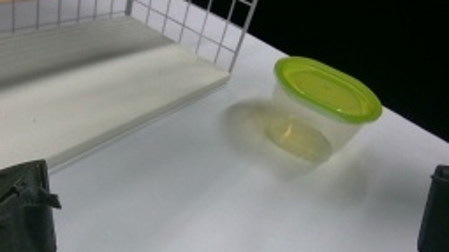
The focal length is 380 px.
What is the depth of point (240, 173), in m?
0.310
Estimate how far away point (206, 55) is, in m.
0.459
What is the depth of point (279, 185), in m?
0.313
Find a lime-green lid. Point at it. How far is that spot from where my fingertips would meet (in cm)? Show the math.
Where the fingertips would meet: pixel (235, 186), depth ≈ 11.2 cm
Lime-green lid: pixel (321, 87), depth ≈ 35.0 cm
Ahead = object depth - fingertip depth = 35.0 - 11.2 = 23.8 cm
Right of the fingertips ≈ 10.2 cm
Down from the fingertips ≈ -7.7 cm
Total distance = √(ahead² + right² + down²) = √(23.8² + 10.2² + (-7.7)²) = 27.0 cm
